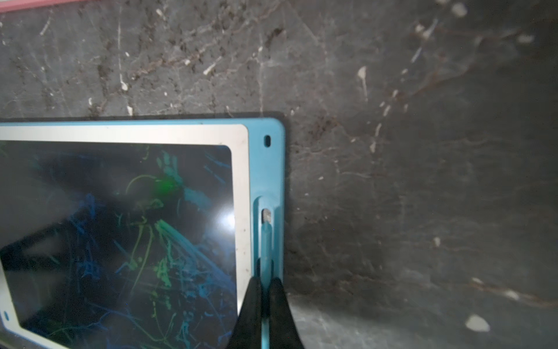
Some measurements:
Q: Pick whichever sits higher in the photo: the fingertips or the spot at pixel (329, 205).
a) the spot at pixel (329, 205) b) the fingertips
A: a
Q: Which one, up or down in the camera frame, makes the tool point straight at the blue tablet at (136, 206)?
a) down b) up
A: b
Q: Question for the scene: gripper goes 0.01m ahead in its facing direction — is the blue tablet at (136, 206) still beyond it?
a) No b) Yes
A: b
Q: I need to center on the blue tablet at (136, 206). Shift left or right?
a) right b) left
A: b
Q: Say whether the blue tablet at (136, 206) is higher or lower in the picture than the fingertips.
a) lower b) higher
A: b
